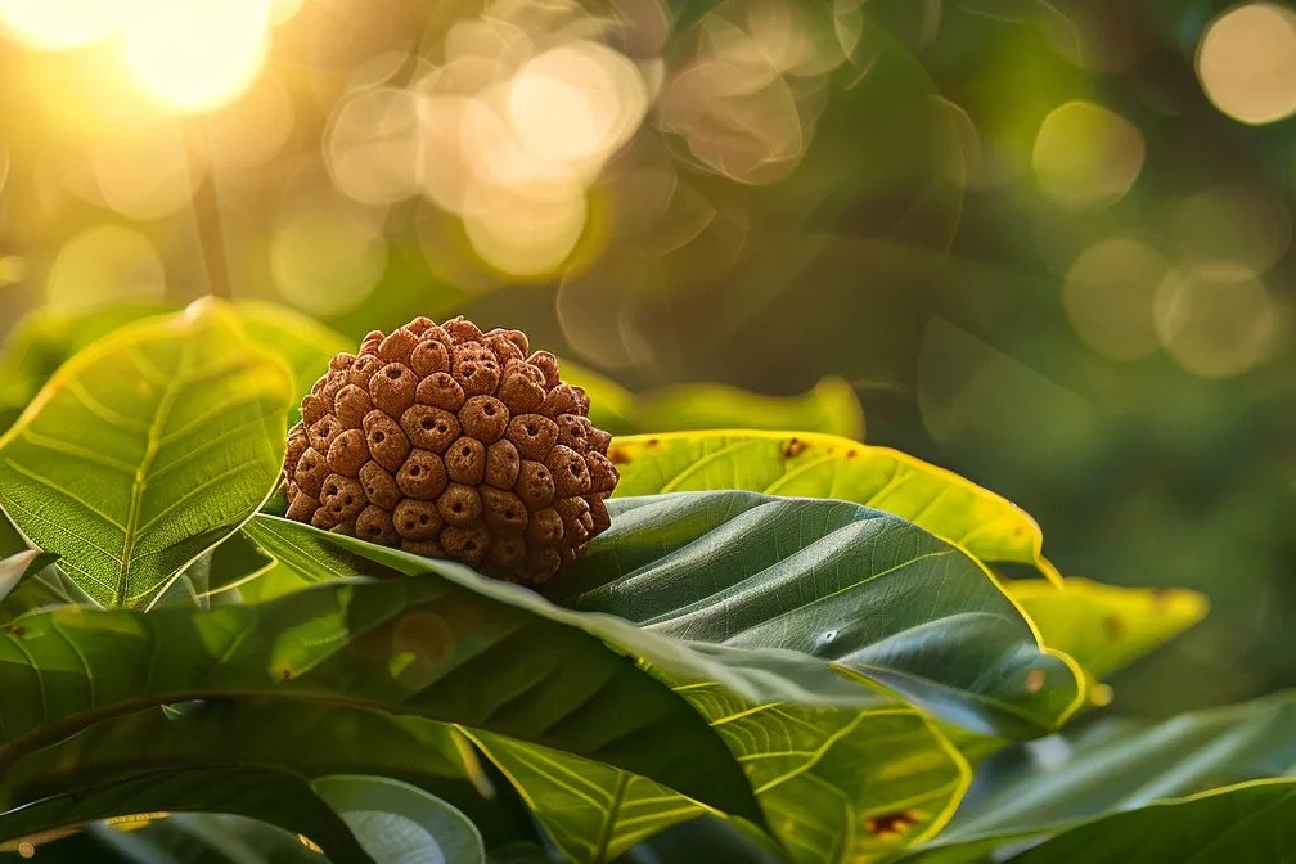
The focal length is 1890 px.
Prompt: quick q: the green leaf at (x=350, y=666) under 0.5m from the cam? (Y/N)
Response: Y

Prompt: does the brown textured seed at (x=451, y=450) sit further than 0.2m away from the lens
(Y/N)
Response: Y

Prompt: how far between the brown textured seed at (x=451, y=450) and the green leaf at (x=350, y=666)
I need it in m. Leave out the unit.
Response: 0.047

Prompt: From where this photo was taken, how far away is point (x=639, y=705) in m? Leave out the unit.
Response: 0.244

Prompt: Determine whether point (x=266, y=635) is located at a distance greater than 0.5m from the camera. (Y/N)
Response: N

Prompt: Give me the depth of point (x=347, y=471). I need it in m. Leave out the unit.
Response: 0.272

